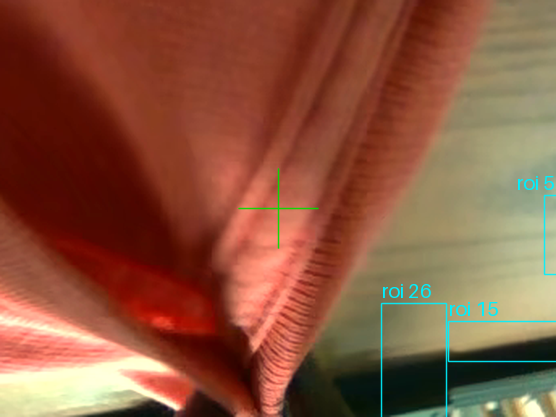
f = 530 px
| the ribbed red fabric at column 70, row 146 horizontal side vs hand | left |
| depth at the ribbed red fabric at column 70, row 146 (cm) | 11.9 |
